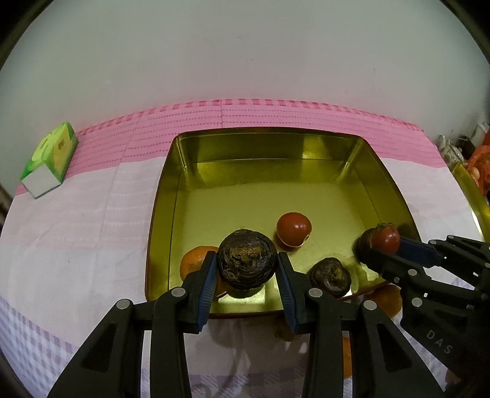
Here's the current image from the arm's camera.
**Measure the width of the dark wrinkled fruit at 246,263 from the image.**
3.6 cm

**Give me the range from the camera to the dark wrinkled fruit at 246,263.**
10.2 cm

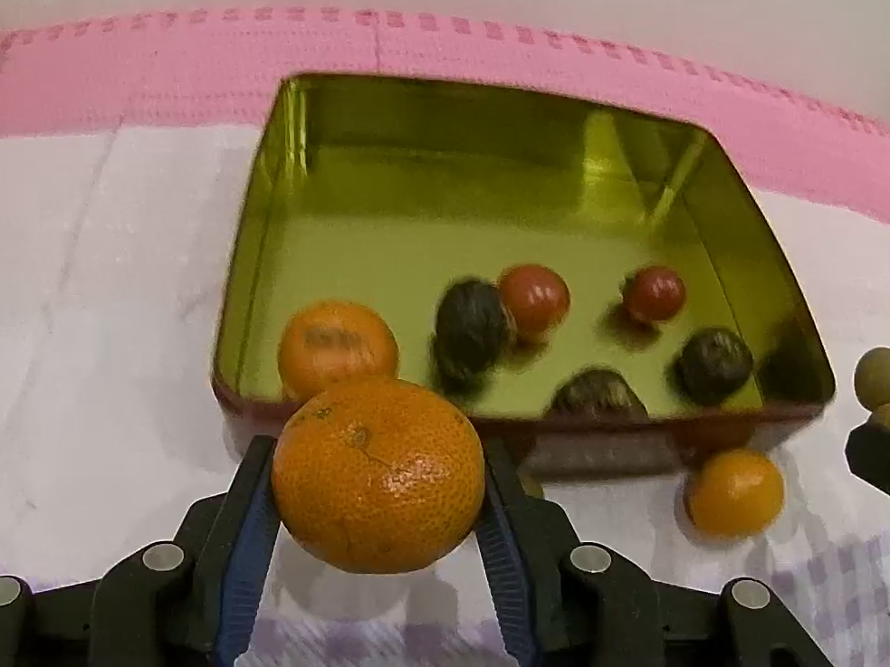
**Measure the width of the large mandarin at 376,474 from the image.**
4.1 cm

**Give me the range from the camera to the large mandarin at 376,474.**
9.2 cm

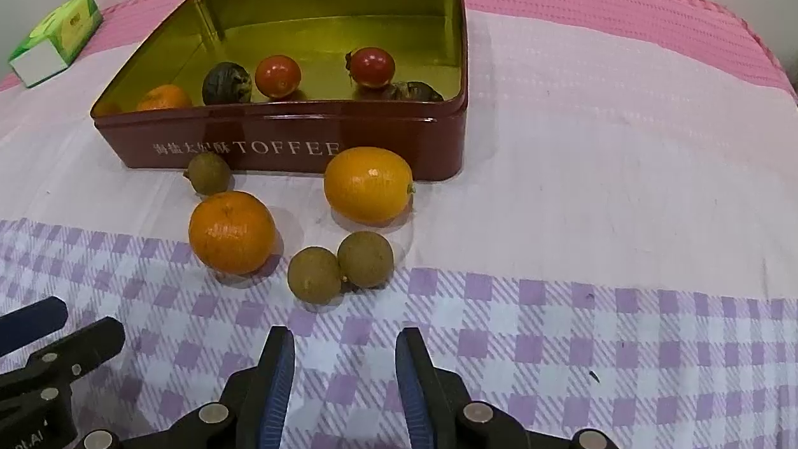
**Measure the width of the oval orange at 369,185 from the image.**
4.1 cm

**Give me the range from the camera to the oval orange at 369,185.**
17.0 cm

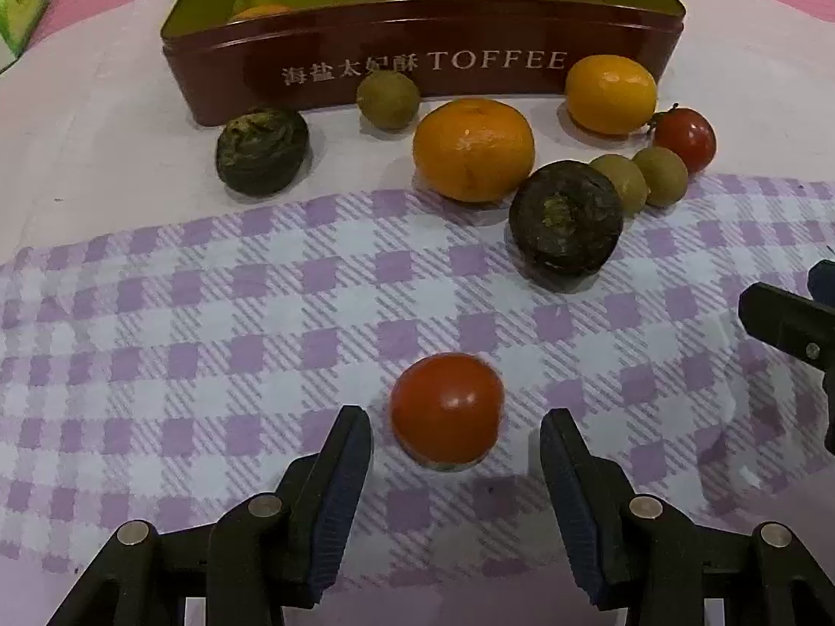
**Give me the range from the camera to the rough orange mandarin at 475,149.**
14.0 cm

